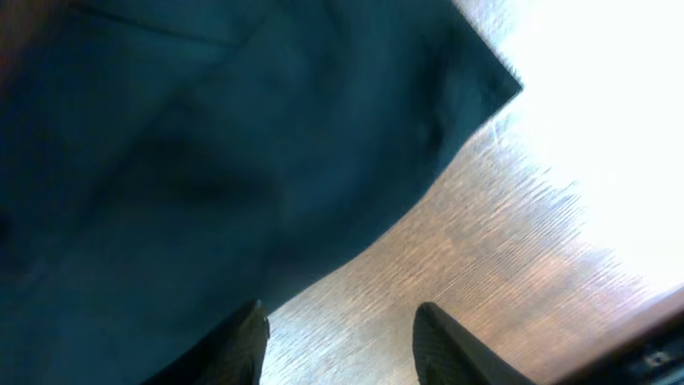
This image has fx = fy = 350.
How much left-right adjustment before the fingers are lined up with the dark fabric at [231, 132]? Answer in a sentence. Measured sideways from the fingers, the position of the dark fabric at [231, 132] is 45 millimetres left.
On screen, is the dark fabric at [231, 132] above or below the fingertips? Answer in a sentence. In the photo, the dark fabric at [231, 132] is above the fingertips.
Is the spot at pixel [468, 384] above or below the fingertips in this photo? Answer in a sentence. The spot at pixel [468, 384] appears below the fingertips in the photo.
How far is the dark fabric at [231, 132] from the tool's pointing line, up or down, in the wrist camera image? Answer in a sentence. In the wrist view, the vertical jog that puts the tool tip in line with the dark fabric at [231, 132] is 34 millimetres up.
